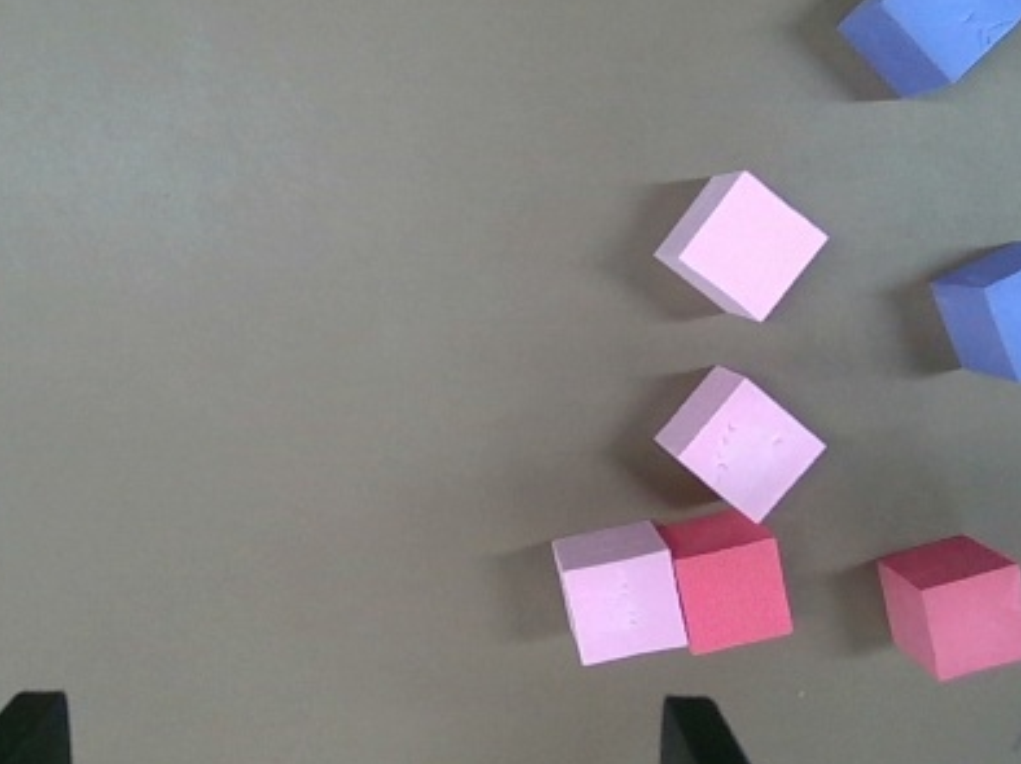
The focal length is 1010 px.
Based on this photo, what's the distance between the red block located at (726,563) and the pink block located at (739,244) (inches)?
7.2
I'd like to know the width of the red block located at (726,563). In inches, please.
2.4
